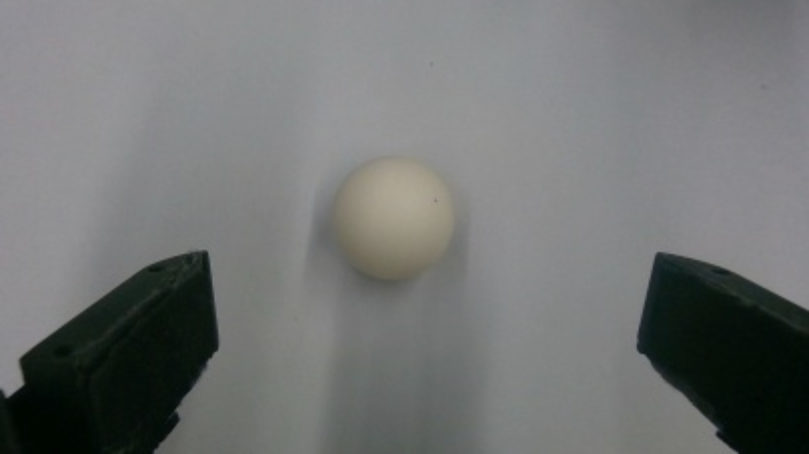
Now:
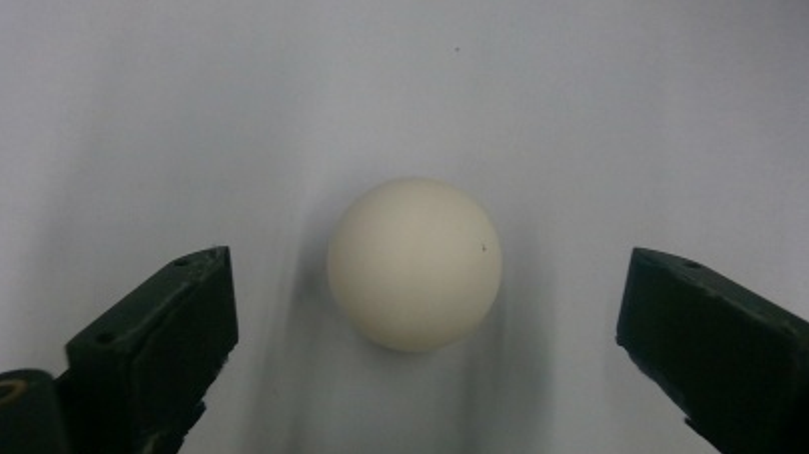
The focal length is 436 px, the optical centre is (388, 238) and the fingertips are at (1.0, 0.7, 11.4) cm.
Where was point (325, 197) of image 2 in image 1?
[328, 176]
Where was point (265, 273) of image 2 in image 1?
[282, 236]
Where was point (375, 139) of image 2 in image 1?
[366, 131]
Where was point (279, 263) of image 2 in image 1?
[294, 228]
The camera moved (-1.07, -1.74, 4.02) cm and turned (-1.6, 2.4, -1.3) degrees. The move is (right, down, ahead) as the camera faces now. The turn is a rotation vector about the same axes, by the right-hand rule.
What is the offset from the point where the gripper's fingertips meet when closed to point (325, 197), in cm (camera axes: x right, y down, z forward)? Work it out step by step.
Match in image 1: (328, 176)
Lens distortion: small
Without the rotation = (328, 176) rotated by (1.6, -2.4, 1.3) degrees = (311, 161)
Shift in y = 161 − 197 = -36 px
Pixels from centre = 161 − 238 = -77 px
Depth = (focal length × move down − pixels from centre × move ahead) / shift = (436 × (-1.74) − (-77) × 4.02) / (-36) = (-758.64 − (-309.54)) / (-36) = -449.1 / (-36) = 12.5 cm
Right of the camera = (x − centre x) × depth / focal length = (325 − 388) × 12.5 / 436 = -1.8 cm
Down from the camera = (y − centre y) × depth / focal length = (197 − 238) × 12.5 / 436 = -1.2 cm
Offset = (right, down, depth) − fingertips = (-1.8, -1.2, 12.5) − (1.0, 0.7, 11.4) = (-2.8, -1.9, 1.1) cm
Between the fingers? no
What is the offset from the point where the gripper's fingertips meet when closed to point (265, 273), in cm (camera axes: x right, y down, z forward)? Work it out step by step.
Match in image 1: (282, 236)
Lens distortion: small
Without the rotation = (282, 236) rotated by (1.6, -2.4, 1.3) degrees = (263, 221)
Shift in y = 221 − 273 = -52 px
Pixels from centre = 221 − 238 = -17 px
Depth = (focal length × move down − pixels from centre × move ahead) / shift = (436 × (-1.74) − (-17) × 4.02) / (-52) = (-758.64 − (-68.34)) / (-52) = -690.3 / (-52) = 13.3 cm
Right of the camera = (x − centre x) × depth / focal length = (265 − 388) × 13.3 / 436 = -3.8 cm
Down from the camera = (y − centre y) × depth / focal length = (273 − 238) × 13.3 / 436 = 1.1 cm
Offset = (right, down, depth) − fingertips = (-3.8, 1.1, 13.3) − (1.0, 0.7, 11.4) = (-4.8, 0.4, 1.9) cm
Between the fingers? no
